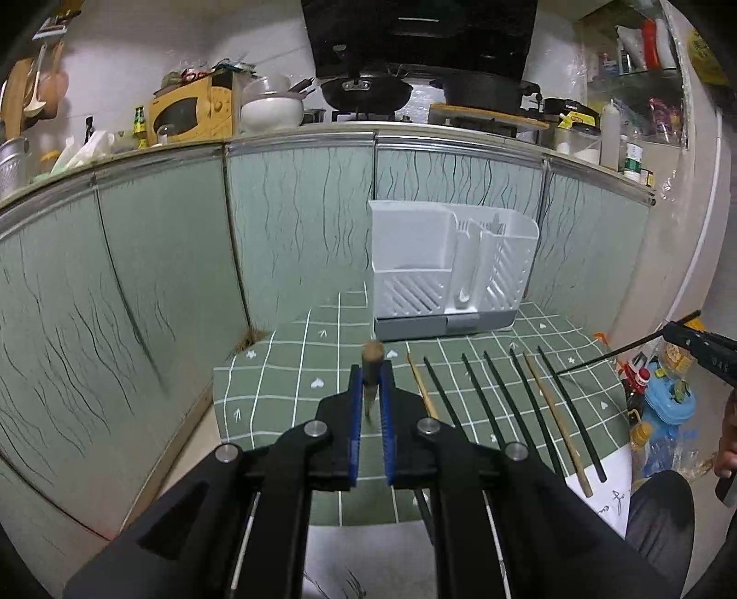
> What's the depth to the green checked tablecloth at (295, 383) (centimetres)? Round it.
Approximately 33 centimetres.
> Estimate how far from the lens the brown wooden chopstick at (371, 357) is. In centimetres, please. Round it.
Approximately 11 centimetres.
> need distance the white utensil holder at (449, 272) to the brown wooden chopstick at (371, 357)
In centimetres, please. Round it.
Approximately 28 centimetres.
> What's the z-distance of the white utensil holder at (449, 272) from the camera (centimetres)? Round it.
Approximately 36 centimetres.
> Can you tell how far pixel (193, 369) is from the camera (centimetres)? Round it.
Approximately 68 centimetres.
